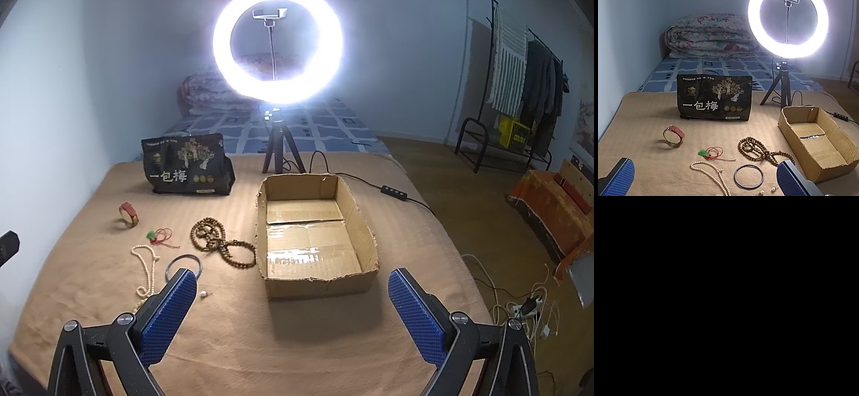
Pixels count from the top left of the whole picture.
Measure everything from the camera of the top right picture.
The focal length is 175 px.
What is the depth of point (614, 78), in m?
0.601
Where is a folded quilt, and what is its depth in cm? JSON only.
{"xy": [711, 36], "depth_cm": 117.5}
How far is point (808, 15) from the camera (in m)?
0.402
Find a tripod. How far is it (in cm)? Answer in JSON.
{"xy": [787, 17], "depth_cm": 42.0}
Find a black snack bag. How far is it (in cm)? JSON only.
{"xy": [714, 98], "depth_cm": 54.5}
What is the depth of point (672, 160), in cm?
42.5
